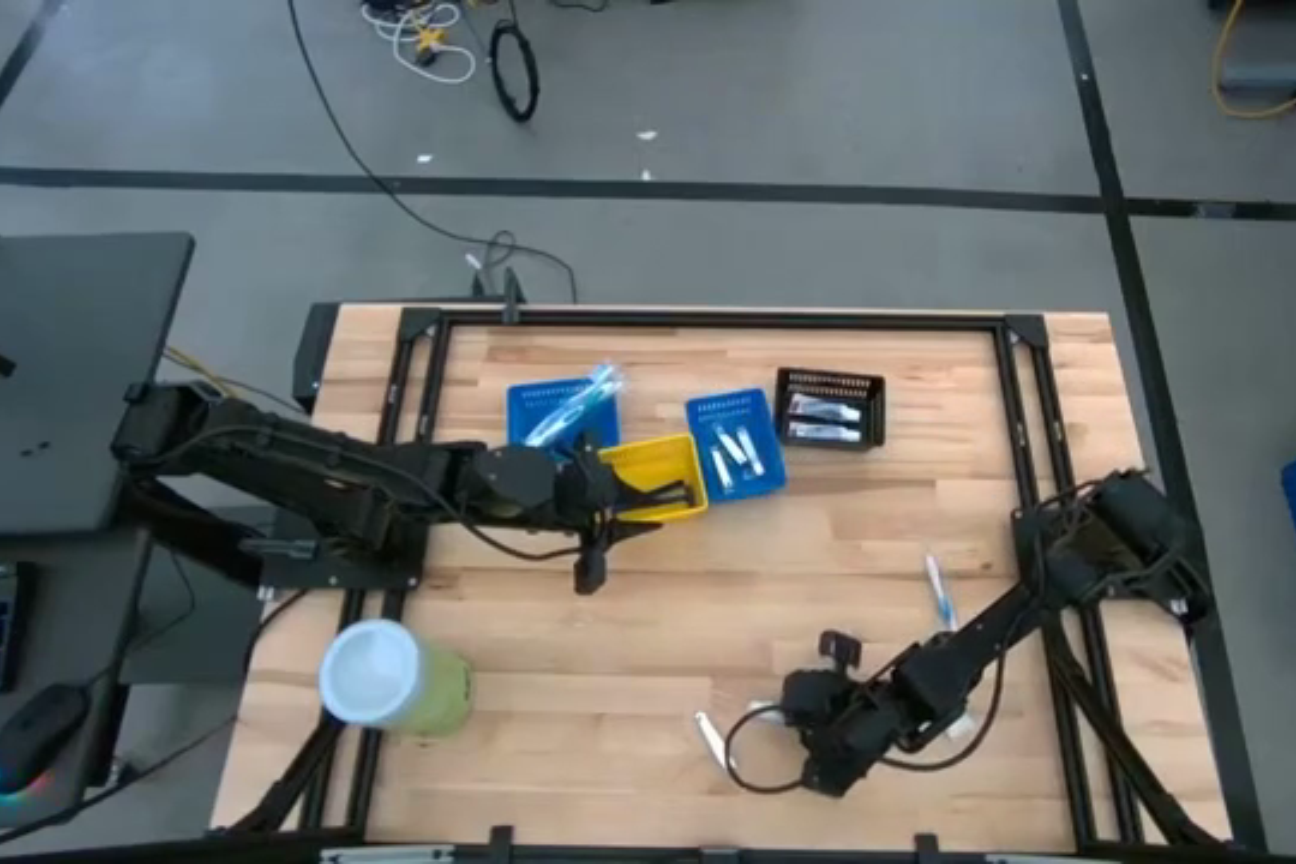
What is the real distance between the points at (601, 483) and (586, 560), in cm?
8.4
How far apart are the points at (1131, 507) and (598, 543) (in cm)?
50.5
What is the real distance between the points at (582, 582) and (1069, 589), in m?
0.46
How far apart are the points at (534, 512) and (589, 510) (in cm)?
6.0
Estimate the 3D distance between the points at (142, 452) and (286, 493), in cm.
15.0
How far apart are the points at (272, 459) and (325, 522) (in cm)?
19.5
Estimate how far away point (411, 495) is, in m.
0.74
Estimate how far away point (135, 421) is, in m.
0.69
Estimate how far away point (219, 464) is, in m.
0.76
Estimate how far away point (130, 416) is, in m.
0.70
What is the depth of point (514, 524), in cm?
79.2
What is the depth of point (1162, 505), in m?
0.66
